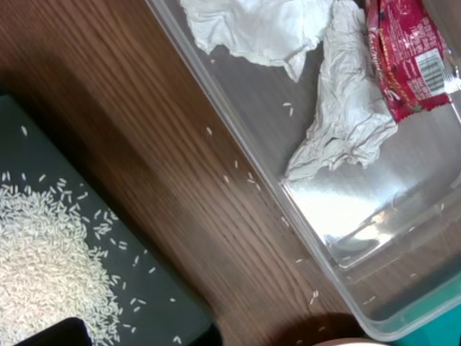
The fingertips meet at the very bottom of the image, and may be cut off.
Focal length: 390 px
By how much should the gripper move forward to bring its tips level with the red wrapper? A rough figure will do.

Still 23 cm.

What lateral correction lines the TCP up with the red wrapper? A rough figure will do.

Looks like 10 cm right.

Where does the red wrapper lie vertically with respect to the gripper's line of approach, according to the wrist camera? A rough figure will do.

I'd say 5 cm up.

